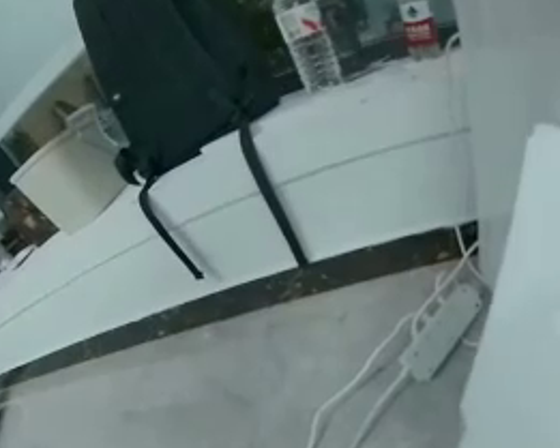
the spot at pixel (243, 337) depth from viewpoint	0.753 metres
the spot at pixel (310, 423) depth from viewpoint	0.485 metres
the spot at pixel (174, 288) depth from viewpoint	0.800 metres
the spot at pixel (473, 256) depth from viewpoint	0.595 metres
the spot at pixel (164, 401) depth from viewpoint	0.693 metres
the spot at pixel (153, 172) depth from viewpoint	0.705 metres
